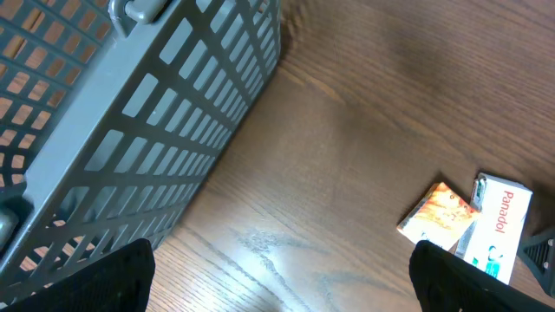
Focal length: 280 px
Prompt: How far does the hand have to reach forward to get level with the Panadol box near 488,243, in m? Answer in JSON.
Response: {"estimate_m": 0.179}

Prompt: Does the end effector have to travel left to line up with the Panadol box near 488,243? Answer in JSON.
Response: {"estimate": false}

